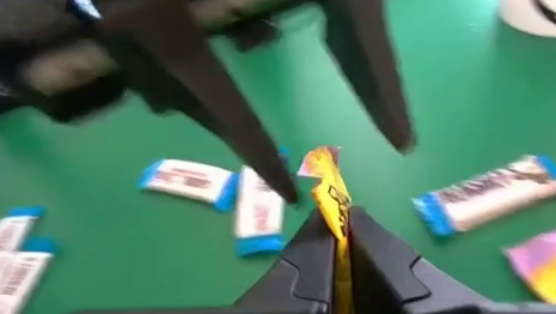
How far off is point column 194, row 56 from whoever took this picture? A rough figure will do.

Roughly 12 centimetres.

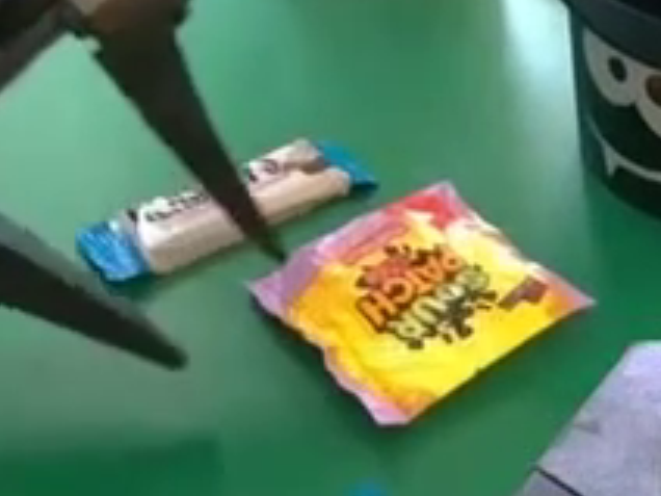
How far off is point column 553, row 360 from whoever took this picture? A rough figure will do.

Roughly 29 centimetres.

